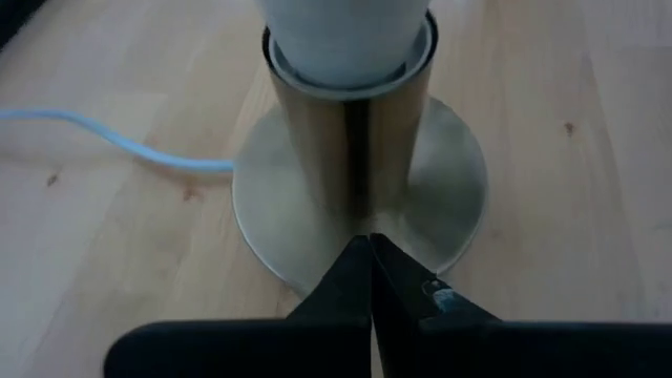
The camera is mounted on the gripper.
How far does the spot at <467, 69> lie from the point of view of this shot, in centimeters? about 17.9 centimeters
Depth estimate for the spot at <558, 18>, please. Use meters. about 0.193 meters
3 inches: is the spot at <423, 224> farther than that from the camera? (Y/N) Y
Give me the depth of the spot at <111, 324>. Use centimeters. about 12.8 centimeters
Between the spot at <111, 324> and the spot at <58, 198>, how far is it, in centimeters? about 7.1 centimeters
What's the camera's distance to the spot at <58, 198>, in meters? about 0.156 meters
